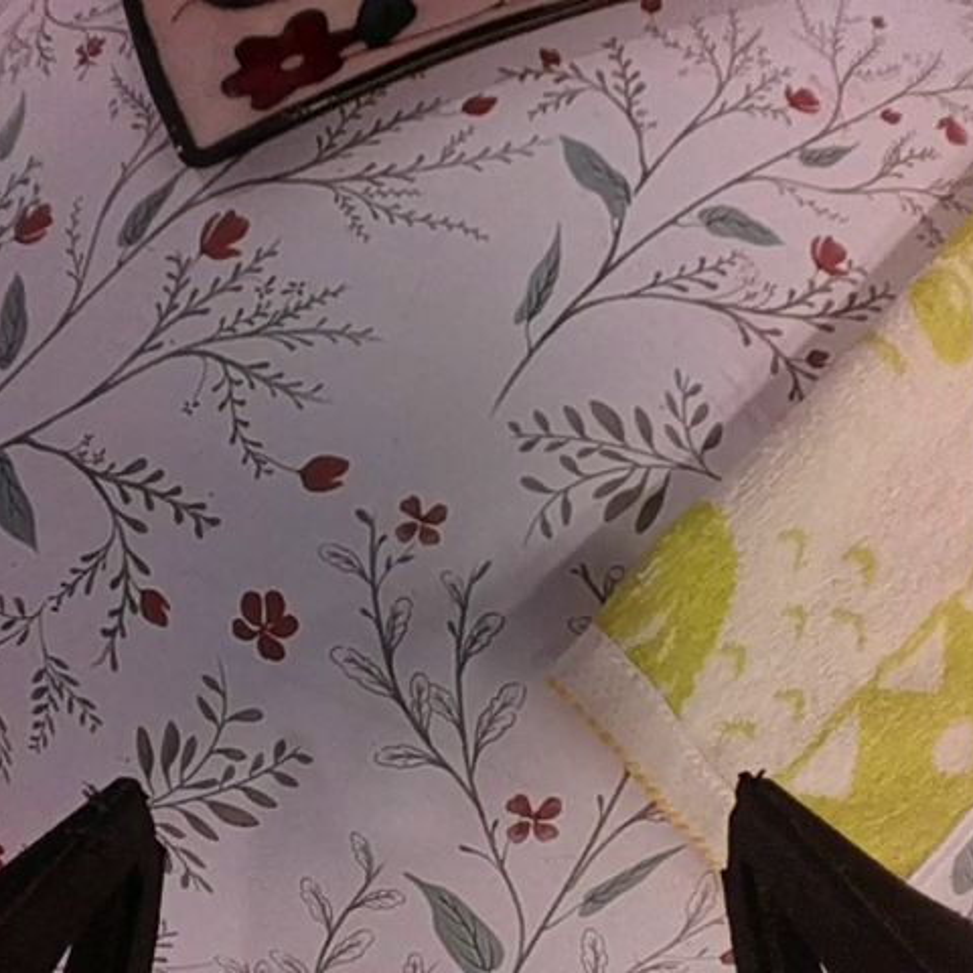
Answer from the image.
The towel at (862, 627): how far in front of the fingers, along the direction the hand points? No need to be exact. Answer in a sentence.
To be level with the towel at (862, 627), the gripper must still advance 0.05 meters.
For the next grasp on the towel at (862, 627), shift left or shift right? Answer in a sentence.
The lateral correction needed for the towel at (862, 627) is to the right.
